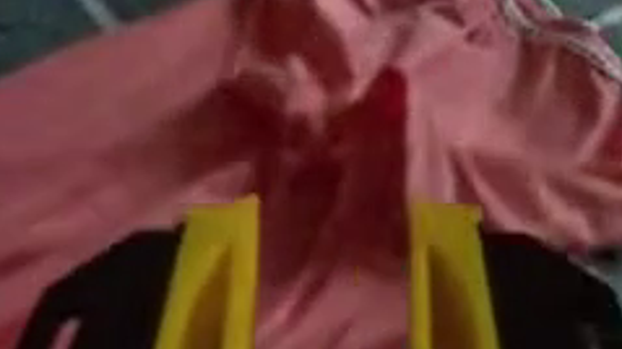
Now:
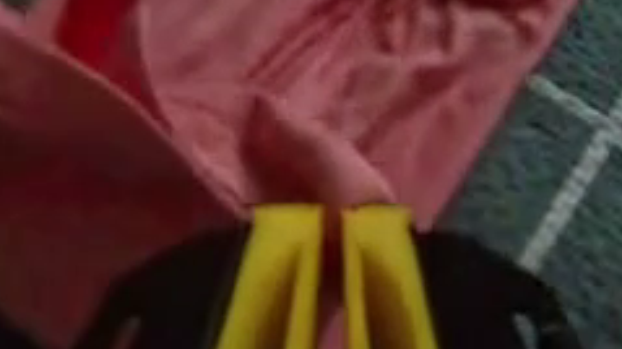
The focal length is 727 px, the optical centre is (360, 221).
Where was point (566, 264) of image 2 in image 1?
out of view
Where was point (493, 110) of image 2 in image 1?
out of view
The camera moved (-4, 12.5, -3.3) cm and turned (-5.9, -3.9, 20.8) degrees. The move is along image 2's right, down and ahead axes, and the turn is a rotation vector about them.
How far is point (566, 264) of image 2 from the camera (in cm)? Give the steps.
Match in image 1: out of view, so can't triangulate
Estimated depth ≈ 34.9 cm
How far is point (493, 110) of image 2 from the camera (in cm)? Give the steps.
Match in image 1: out of view, so can't triangulate
Estimated depth ≈ 38.5 cm
